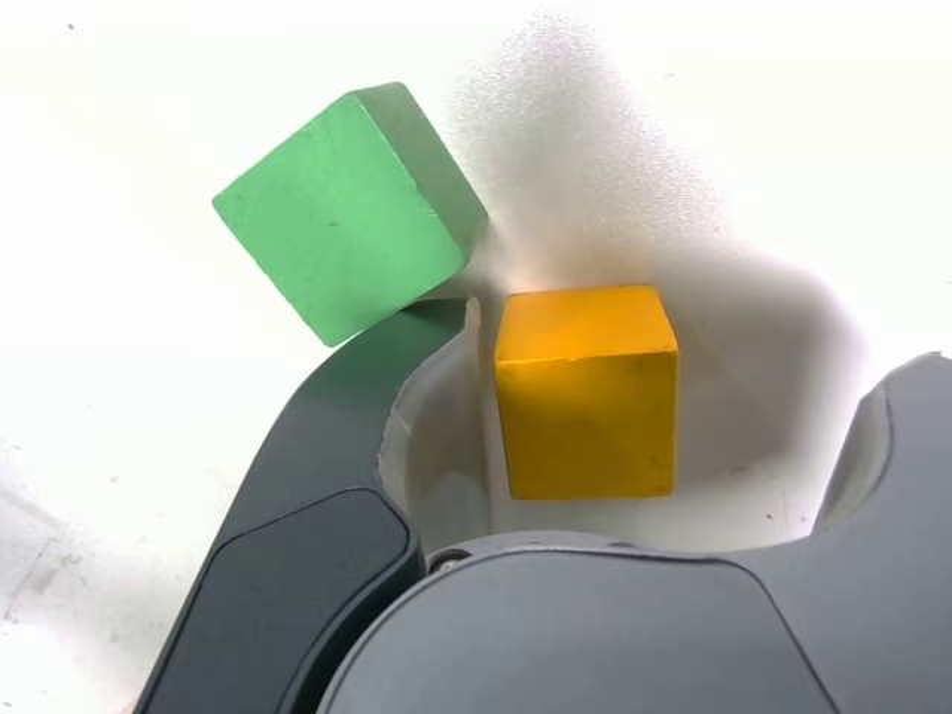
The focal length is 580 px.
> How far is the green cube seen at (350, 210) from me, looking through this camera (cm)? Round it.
12
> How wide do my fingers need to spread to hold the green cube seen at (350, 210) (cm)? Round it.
5
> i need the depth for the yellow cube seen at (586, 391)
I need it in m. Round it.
0.12
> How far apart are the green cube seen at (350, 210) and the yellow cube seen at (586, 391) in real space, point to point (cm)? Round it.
6
